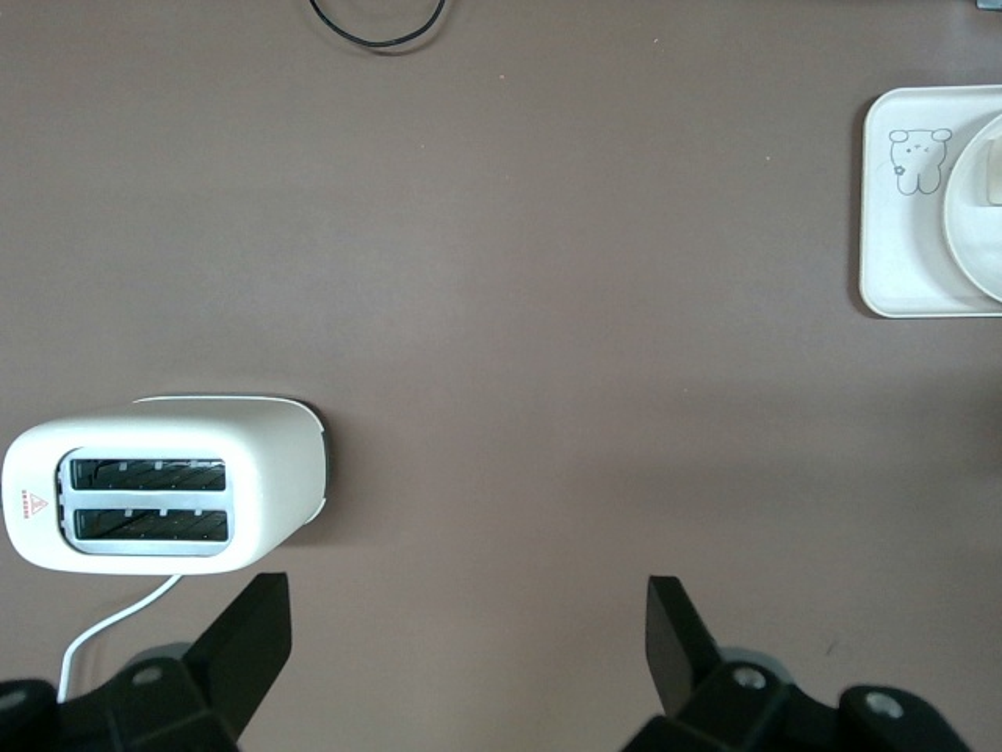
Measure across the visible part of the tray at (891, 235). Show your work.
Actual span: about 22.2 cm
Edges: (930, 88), (930, 317)
Apparent span = 317 - 88 = 229 px
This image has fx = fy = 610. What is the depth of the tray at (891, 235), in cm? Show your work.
Depth = focal length * actual span / apparent span = 610 * 22.2 / 229 = 59.1 cm
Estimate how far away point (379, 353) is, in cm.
62.9
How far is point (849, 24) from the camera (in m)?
0.589
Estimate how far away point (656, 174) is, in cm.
60.6
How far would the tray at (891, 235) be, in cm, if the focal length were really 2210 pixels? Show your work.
Depth = focal length * actual span / apparent span = 2210 * 22.2 / 229 = 214.2 cm
